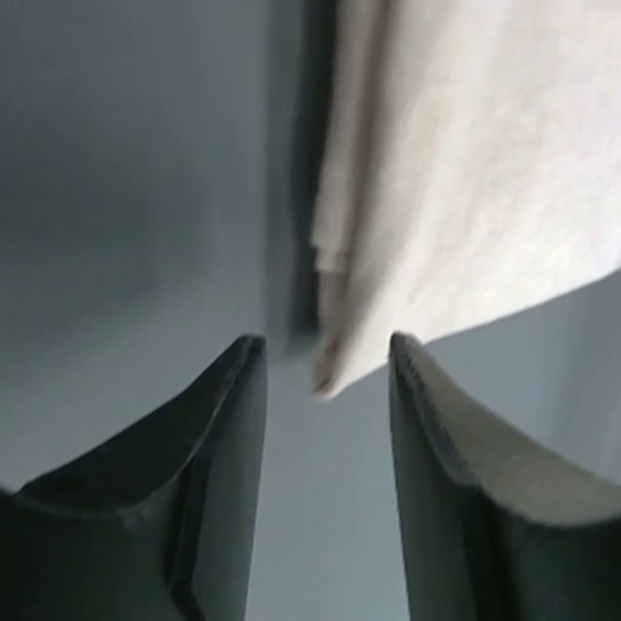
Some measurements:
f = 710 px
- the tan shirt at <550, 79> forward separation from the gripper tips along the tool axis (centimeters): 7.1
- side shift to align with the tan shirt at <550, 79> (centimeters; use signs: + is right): 5.7
